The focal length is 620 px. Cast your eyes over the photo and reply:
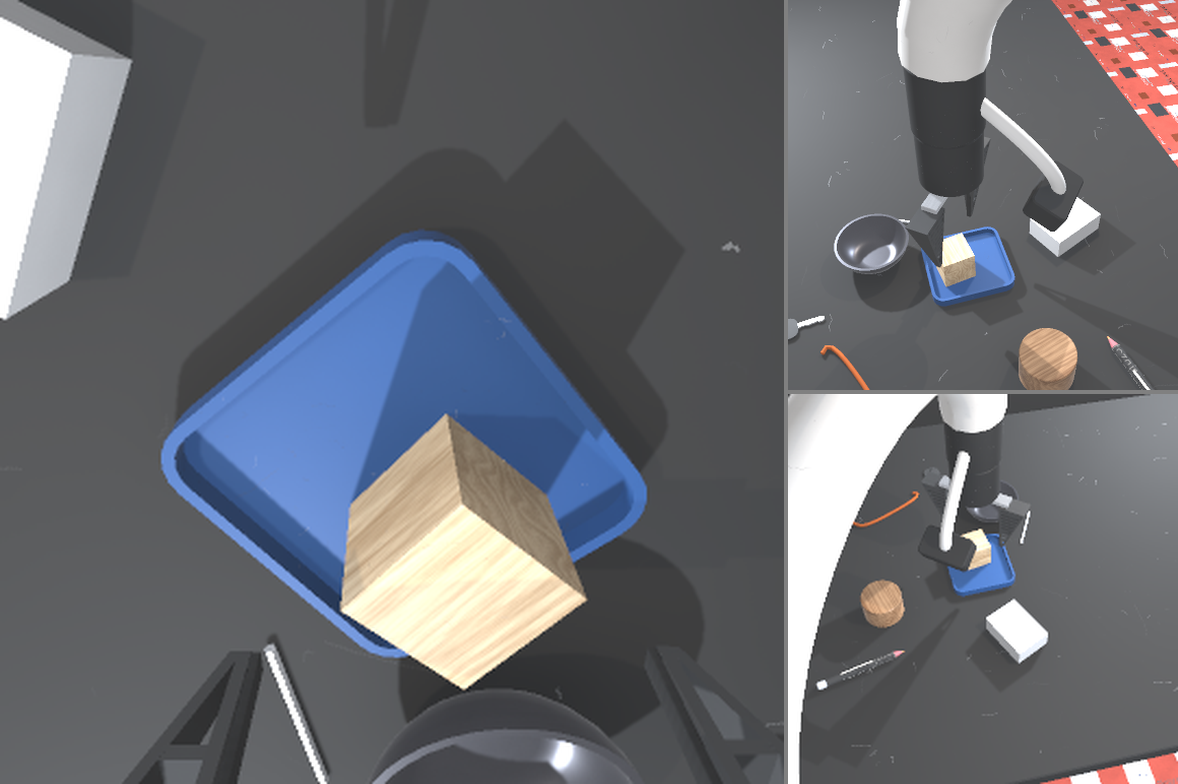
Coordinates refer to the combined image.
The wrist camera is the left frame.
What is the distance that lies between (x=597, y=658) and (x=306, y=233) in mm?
159

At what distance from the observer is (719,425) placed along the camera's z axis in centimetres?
16.1

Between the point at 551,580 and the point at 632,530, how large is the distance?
5.7 cm

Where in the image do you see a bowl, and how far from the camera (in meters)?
(503, 759), 0.215 meters

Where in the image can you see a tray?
(379, 408)

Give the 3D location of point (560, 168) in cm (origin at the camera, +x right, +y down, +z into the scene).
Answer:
(3.6, -4.8, 13.3)

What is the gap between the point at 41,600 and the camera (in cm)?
18.7

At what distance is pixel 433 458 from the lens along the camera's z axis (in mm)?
145

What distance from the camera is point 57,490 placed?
16.9 cm

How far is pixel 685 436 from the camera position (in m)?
0.162

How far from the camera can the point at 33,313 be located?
0.147 meters

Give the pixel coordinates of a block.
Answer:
(456, 556)

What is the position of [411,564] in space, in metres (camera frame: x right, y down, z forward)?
(0.004, 0.036, 0.129)

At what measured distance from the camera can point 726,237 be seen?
0.139m

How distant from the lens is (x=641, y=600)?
188mm
